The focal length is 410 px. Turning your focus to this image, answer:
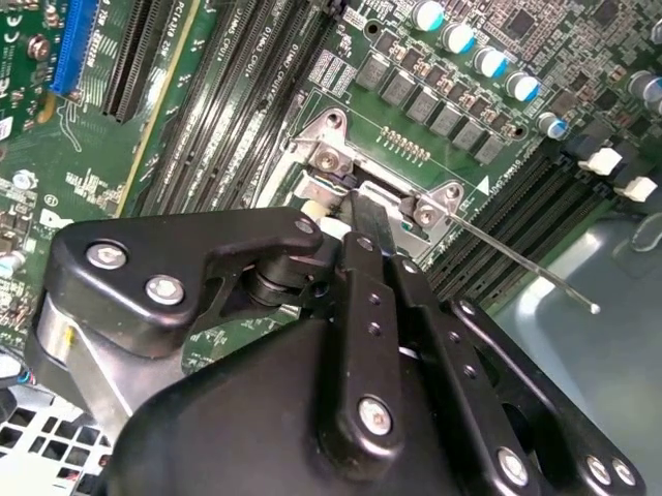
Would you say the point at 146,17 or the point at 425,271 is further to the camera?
the point at 425,271

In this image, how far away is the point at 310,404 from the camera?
6.7 centimetres

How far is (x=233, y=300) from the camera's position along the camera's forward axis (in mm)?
106

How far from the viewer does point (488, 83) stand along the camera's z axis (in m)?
0.14

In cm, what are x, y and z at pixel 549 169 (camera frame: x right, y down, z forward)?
(8.6, -3.0, 15.8)

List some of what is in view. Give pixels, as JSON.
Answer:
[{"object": "retention lever", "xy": [522, 262]}]

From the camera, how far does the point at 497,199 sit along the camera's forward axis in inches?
6.46

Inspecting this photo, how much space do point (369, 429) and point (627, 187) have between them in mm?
143

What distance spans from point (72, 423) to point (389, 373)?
0.27m

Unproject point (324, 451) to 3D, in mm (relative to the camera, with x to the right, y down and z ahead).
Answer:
(-1, 30, 60)

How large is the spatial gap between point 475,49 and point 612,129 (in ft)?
0.21

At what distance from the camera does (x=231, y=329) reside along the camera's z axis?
0.21 metres

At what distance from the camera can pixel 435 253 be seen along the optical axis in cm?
18.1

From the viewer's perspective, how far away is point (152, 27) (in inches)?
4.86

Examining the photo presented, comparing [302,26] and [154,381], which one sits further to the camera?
[302,26]

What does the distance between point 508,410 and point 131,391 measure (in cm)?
8.8

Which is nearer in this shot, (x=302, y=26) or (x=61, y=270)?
(x=61, y=270)

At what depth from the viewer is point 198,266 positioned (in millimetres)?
79
